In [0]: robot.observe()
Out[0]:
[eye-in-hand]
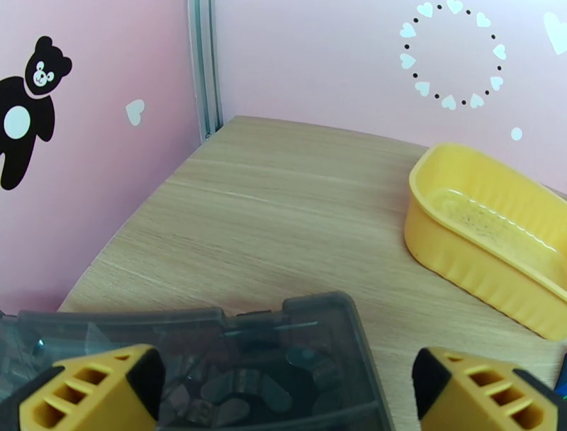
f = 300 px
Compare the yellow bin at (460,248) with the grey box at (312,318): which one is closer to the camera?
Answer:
The grey box
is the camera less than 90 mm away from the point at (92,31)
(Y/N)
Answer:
N
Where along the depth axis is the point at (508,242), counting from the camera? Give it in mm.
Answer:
Roughly 253 mm
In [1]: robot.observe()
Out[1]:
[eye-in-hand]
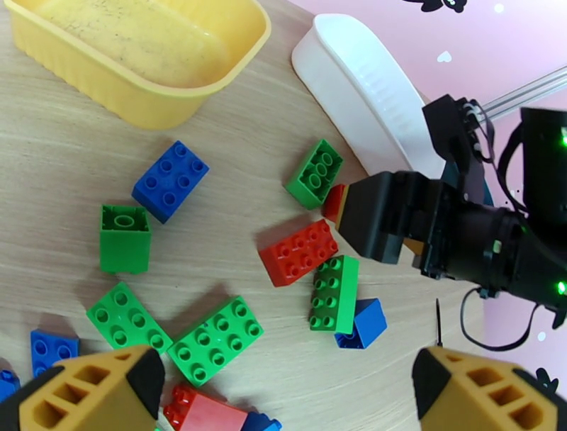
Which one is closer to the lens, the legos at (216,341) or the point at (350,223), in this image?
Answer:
The legos at (216,341)
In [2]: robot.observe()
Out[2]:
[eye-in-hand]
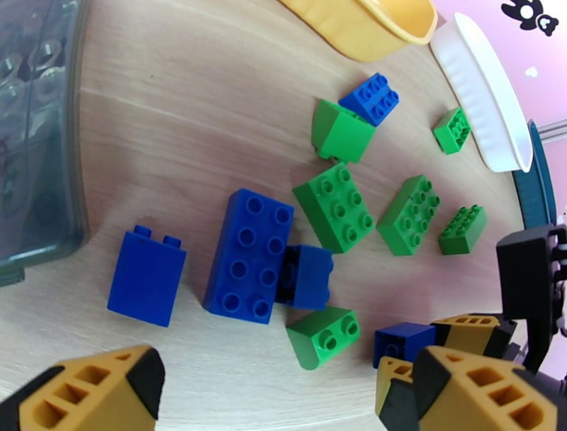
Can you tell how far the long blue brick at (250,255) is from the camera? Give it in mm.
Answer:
Roughly 145 mm
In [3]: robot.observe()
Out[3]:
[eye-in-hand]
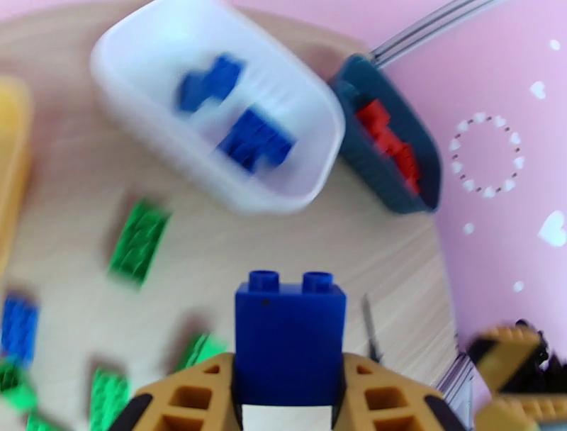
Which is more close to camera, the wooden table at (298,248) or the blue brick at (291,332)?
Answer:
The blue brick
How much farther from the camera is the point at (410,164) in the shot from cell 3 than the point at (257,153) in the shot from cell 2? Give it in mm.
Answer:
280 mm
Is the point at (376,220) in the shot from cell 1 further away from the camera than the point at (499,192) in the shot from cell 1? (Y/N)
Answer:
N
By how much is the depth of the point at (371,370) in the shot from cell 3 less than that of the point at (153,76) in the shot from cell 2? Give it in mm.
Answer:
70 mm
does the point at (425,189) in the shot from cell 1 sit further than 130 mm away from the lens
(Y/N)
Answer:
Y
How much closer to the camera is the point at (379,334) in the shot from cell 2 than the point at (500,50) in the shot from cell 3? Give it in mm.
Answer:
175 mm
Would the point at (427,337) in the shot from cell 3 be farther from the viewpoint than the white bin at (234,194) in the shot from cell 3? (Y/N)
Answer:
Y
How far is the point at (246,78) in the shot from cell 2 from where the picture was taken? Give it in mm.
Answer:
Roughly 178 mm
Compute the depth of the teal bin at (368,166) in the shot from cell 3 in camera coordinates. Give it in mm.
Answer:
Roughly 367 mm
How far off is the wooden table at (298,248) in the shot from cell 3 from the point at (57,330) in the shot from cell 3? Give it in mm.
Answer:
Roughly 255 mm
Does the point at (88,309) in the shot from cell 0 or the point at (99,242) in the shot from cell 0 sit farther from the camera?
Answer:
The point at (99,242) in the shot from cell 0
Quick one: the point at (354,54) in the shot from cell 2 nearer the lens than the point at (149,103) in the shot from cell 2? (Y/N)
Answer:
N
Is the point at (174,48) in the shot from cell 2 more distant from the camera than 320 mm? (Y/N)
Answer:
N
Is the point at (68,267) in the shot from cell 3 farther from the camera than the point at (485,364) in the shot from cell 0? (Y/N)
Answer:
Y
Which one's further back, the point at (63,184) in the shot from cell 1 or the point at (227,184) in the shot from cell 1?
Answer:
The point at (227,184) in the shot from cell 1
